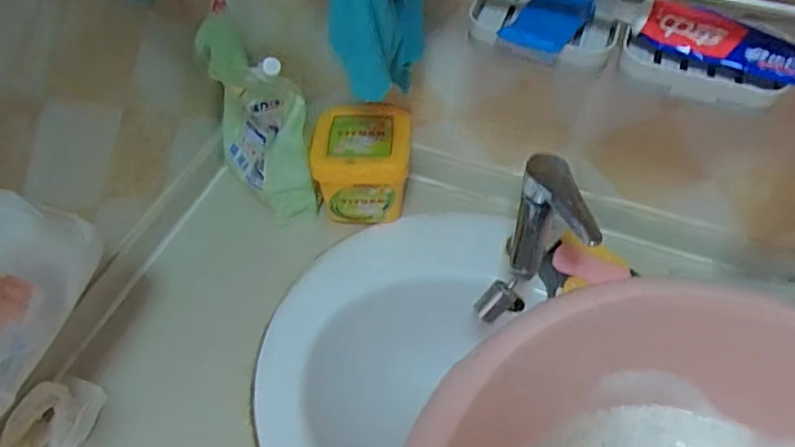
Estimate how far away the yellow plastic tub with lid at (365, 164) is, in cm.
76.1
